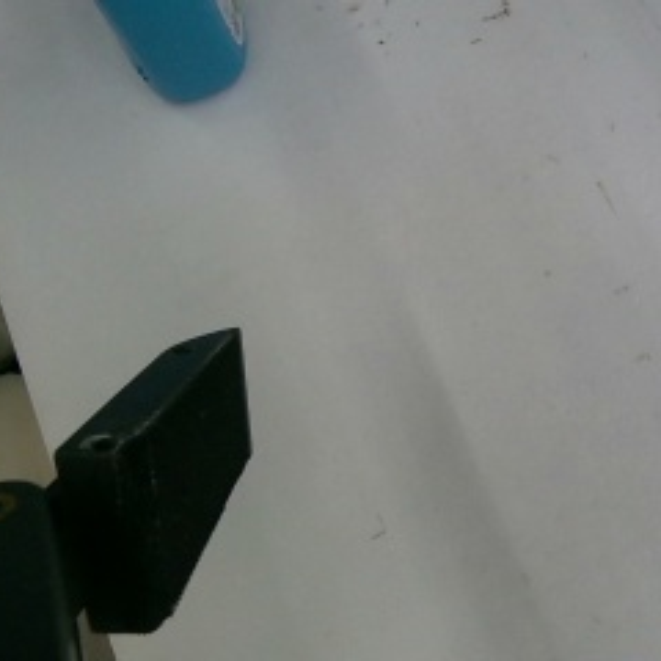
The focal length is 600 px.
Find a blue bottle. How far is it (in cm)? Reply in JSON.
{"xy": [183, 39], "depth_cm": 22.0}
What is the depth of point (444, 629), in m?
0.203
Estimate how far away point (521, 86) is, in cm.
25.5
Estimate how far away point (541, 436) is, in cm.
21.8
